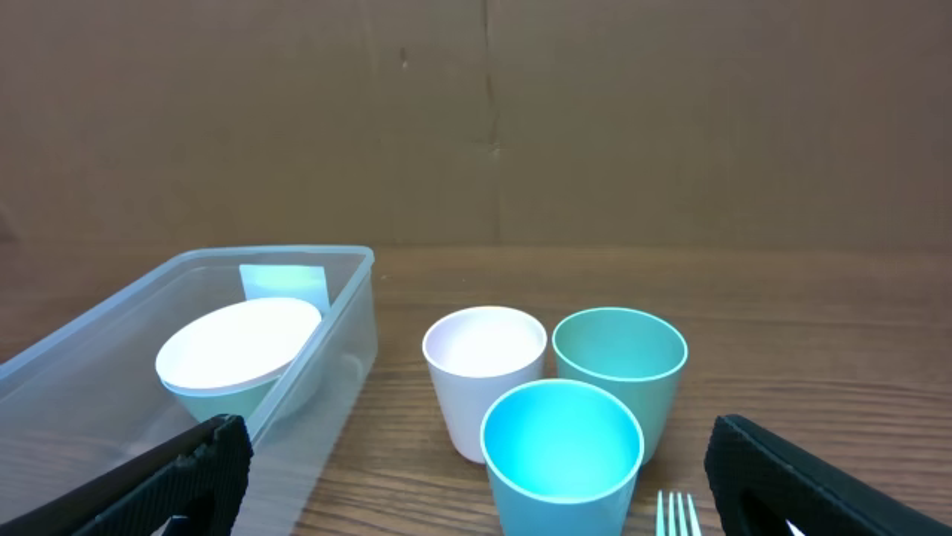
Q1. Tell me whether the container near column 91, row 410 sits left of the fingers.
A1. Yes

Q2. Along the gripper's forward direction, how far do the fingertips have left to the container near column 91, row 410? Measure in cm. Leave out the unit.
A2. 18.5

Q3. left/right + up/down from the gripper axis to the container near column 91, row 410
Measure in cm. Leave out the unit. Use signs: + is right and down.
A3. -26.3, 15.6

